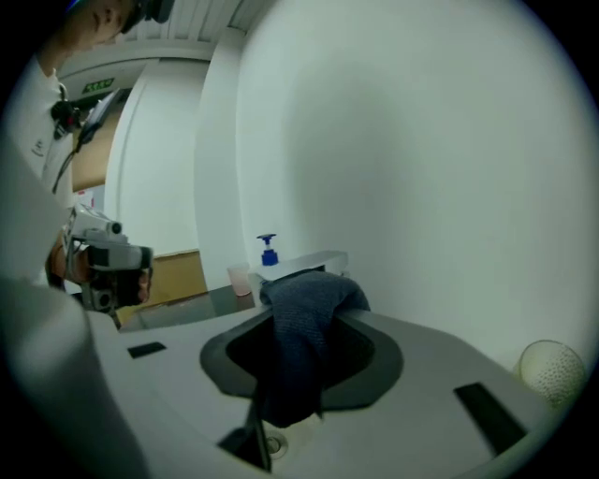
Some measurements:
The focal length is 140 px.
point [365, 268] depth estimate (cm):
20
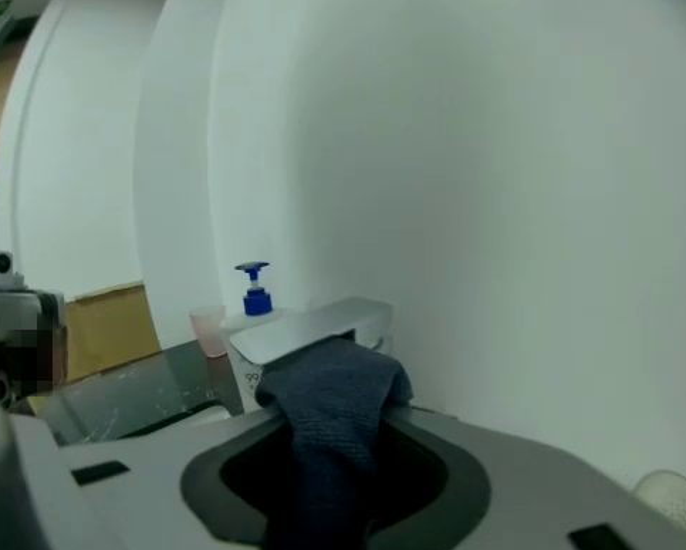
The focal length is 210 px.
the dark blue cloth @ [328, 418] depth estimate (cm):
7
